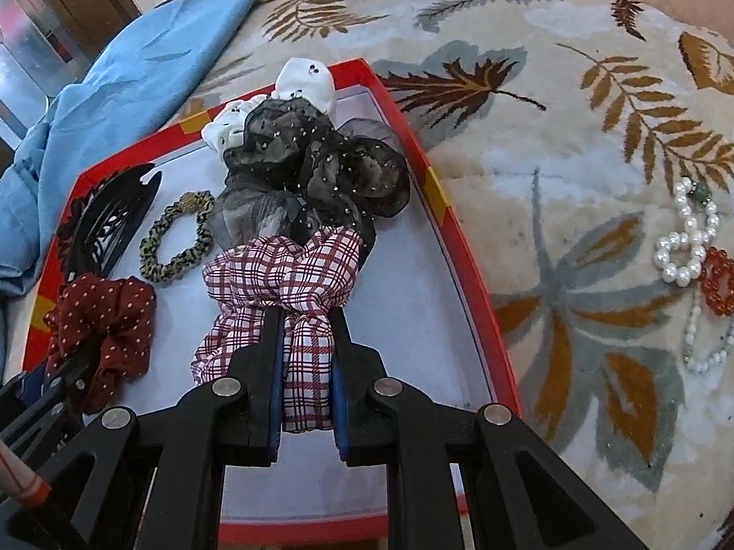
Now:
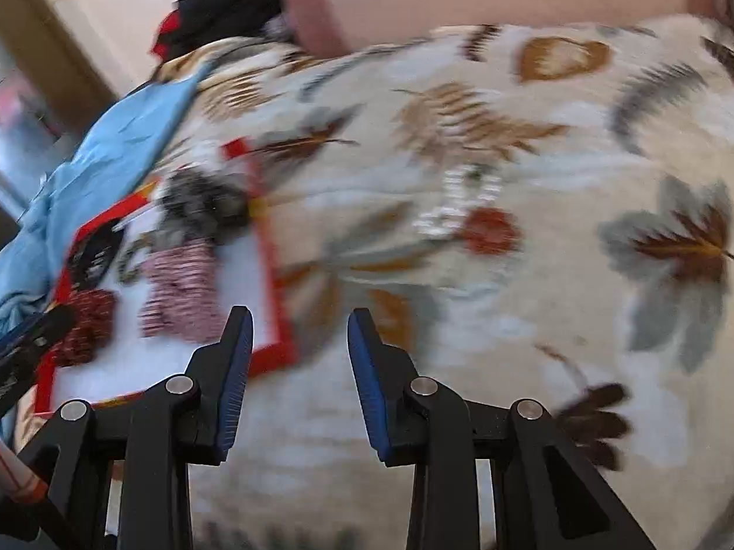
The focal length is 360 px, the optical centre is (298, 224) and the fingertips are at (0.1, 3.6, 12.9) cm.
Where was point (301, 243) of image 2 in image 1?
[499, 256]
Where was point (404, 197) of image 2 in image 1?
[632, 208]
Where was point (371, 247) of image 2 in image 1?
[602, 281]
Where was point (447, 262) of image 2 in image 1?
[686, 320]
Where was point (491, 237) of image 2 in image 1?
[718, 290]
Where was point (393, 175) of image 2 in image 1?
[611, 169]
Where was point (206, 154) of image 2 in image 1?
[304, 81]
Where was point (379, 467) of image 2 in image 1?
out of view
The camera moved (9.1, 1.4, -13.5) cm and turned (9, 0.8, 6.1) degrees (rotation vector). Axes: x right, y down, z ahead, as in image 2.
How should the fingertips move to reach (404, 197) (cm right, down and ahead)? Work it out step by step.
In image 1: (632, 208)
Lens distortion: too large to triangulate
Depth by eye ≈ 26.8 cm
Right of the camera ≈ 8.2 cm
Down from the camera ≈ -2.1 cm
Offset = (right, down, depth) − fingertips = (8.2, -2.1, 26.8) − (0.1, 3.6, 12.9) = (8.1, -5.7, 13.9) cm
Would the fingertips close on that exact spot? no
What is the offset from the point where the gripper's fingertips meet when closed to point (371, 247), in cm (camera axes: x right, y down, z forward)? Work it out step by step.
In image 1: (602, 281)
Lens distortion: too large to triangulate
Depth by eye ≈ 25.0 cm
Right of the camera = (x − centre x) × depth / focal length = (371 − 298) × 25.0 / 360 = 5.1 cm
Down from the camera = (y − centre y) × depth / focal length = (247 − 224) × 25.0 / 360 = 1.6 cm
Offset = (right, down, depth) − fingertips = (5.1, 1.6, 25.0) − (0.1, 3.6, 12.9) = (5.0, -2.0, 12.1) cm
Would the fingertips close on that exact spot? no
